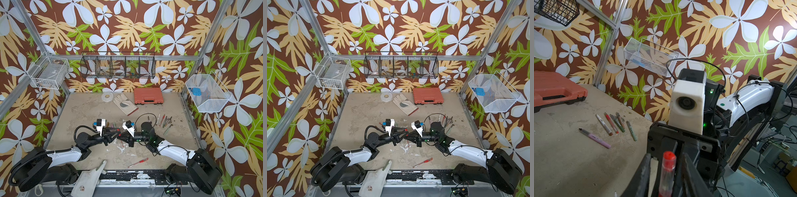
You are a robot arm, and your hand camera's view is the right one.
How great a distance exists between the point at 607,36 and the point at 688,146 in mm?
822

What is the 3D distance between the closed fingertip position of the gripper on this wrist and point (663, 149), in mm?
40

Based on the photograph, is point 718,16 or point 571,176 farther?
point 718,16

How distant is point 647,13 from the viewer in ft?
2.194

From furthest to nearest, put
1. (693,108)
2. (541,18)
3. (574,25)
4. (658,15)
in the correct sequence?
(658,15), (574,25), (541,18), (693,108)

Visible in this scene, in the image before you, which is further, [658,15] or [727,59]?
[658,15]

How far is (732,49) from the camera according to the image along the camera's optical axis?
596 mm

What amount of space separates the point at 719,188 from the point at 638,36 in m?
0.867

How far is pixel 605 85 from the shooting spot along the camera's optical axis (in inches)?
31.60

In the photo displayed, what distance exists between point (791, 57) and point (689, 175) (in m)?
0.814

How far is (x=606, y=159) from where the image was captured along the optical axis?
0.335 m

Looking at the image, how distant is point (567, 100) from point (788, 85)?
101.6cm

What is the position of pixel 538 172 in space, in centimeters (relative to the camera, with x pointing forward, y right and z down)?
(23.8, -27.1, 14.8)

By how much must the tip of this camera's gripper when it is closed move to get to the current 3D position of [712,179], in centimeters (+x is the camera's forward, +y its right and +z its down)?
(5.5, 6.3, 5.3)

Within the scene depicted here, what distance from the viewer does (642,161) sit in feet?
0.273

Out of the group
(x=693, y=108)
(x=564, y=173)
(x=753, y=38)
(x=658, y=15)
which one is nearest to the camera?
(x=693, y=108)

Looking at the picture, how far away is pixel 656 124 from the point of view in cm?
16.7

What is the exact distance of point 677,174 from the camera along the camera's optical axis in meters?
0.113

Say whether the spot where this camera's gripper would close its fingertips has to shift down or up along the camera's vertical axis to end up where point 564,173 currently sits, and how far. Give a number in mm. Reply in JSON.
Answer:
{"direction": "down", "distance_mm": 113}

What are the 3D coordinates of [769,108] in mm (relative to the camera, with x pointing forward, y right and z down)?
(339, 321, 28)

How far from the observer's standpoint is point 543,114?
0.361 metres

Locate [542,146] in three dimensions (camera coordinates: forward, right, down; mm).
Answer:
(282, -313, 115)

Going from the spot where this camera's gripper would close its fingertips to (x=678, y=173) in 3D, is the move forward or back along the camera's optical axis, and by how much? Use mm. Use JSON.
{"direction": "forward", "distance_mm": 18}

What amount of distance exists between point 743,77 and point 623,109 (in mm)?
695

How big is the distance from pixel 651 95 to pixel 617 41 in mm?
409

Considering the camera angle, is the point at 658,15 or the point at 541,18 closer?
the point at 541,18

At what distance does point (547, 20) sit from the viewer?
422mm
